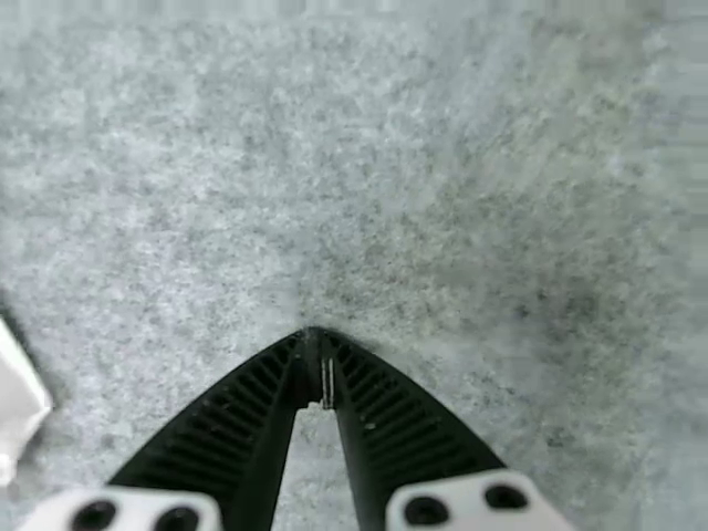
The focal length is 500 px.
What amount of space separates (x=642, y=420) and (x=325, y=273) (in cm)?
9.3

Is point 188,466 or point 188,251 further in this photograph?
point 188,251

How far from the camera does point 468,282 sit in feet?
0.410

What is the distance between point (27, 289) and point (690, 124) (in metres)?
0.164

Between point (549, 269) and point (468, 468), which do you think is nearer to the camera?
point (468, 468)

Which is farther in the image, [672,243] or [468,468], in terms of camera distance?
[672,243]

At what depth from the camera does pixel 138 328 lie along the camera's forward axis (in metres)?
0.131

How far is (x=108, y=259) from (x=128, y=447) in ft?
0.181

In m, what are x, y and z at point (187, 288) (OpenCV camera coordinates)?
(-0.039, 0.007, 0.128)

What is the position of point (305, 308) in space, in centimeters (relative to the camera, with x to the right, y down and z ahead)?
(-0.9, 1.2, 12.8)

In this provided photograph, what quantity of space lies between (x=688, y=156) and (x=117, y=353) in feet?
0.484

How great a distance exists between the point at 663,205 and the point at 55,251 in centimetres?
14.7

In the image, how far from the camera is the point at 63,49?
11.1 cm

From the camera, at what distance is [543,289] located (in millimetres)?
125

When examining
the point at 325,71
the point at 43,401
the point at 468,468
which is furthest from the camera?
the point at 43,401

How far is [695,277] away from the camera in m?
0.123

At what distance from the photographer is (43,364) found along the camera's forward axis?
135 millimetres

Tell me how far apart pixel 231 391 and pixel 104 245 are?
5.3 cm

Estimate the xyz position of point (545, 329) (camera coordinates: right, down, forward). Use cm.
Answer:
(5.2, 1.8, 12.8)

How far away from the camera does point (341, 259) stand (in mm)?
124

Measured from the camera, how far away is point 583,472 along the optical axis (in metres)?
0.140

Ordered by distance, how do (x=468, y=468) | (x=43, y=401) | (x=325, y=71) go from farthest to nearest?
1. (x=43, y=401)
2. (x=325, y=71)
3. (x=468, y=468)

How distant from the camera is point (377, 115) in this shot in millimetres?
114
